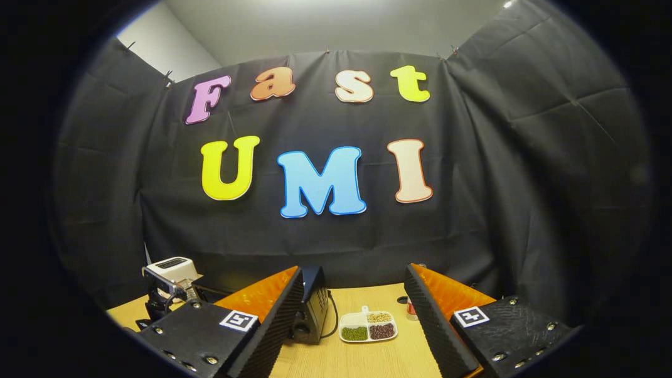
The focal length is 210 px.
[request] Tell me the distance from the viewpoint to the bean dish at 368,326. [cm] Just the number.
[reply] 45.1
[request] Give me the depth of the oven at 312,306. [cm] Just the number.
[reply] 40.4
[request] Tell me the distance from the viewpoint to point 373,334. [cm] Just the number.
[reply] 41.2
